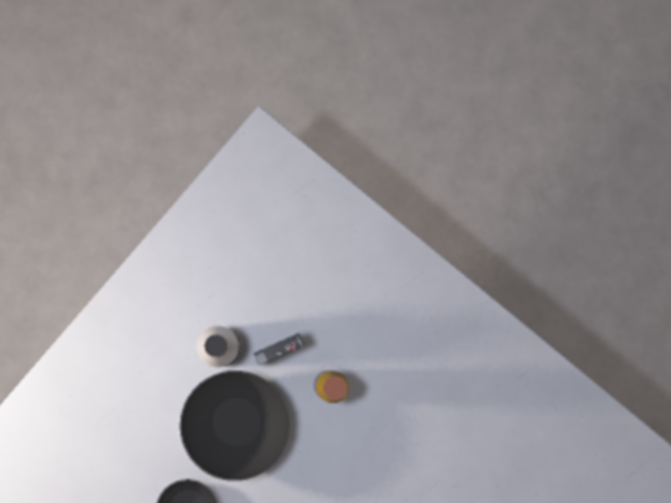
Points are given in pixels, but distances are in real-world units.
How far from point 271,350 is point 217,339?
About 8.0 centimetres
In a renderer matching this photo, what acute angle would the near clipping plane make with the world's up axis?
About 81°
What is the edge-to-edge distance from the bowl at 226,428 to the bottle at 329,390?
About 4.6 centimetres
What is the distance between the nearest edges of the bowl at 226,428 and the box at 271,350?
About 1.3 centimetres
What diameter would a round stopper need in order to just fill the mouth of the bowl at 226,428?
About 14.4 centimetres
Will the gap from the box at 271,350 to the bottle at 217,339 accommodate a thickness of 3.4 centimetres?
Nope
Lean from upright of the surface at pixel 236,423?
About 90°
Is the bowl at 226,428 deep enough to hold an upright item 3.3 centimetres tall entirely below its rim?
Yep
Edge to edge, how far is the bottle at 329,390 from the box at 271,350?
About 4.6 centimetres
